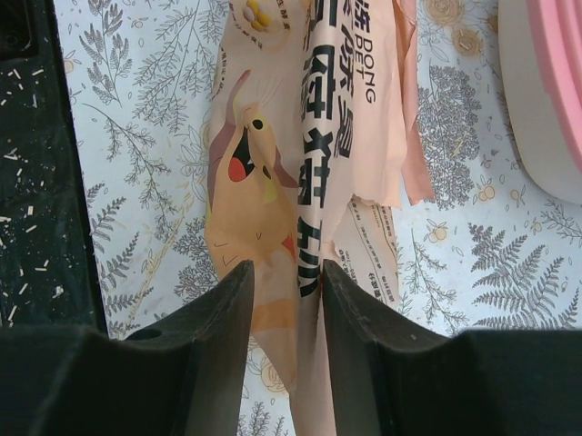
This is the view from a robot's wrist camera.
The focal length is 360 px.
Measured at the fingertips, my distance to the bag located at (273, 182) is 1.9 inches.
